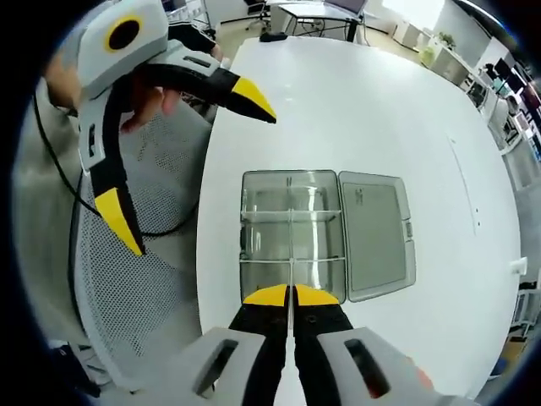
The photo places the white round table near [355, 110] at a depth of 30.5 cm.
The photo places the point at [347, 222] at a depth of 20.3 cm.
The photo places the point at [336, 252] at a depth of 21.2 cm.
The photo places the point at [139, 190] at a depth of 19.1 cm.
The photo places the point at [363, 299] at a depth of 17.3 cm.
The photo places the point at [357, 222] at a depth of 21.0 cm.
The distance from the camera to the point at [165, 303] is 19.0 cm.
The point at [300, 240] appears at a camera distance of 23.4 cm.
